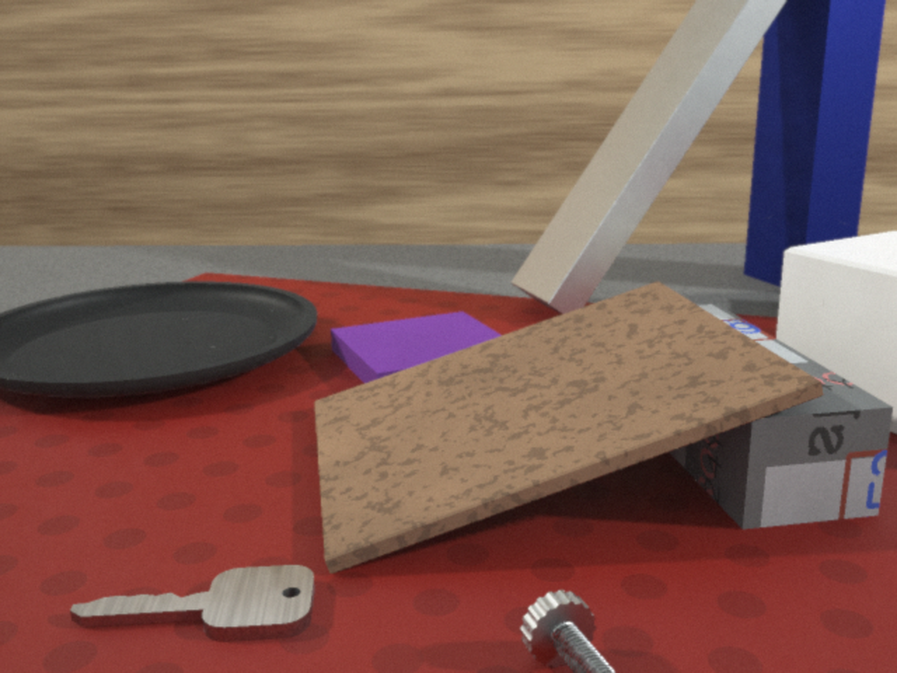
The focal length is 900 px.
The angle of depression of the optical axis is 17 deg.
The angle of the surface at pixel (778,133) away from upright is 0 deg.
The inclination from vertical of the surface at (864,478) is 0 deg.
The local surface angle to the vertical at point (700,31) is 37 deg.
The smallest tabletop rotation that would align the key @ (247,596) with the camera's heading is 86 deg.
